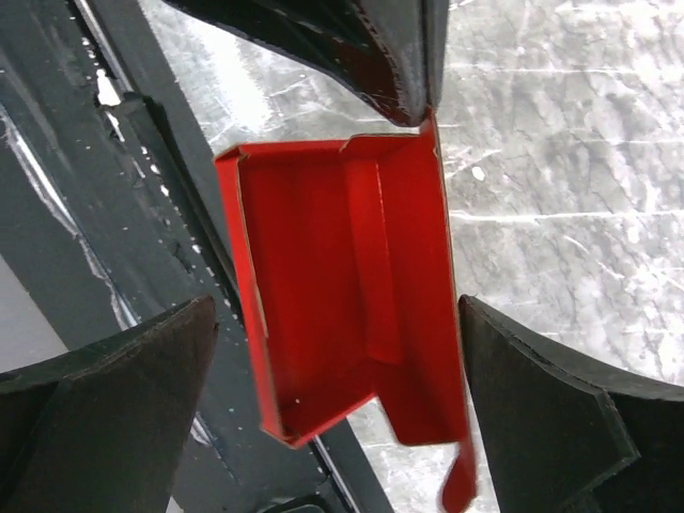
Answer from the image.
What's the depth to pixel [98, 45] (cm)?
22.4 centimeters
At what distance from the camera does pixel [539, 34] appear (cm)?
21.3 centimeters
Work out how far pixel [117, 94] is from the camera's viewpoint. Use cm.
23.1 centimeters
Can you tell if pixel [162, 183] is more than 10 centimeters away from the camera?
yes
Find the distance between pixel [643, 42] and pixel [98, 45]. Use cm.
28.5 centimeters
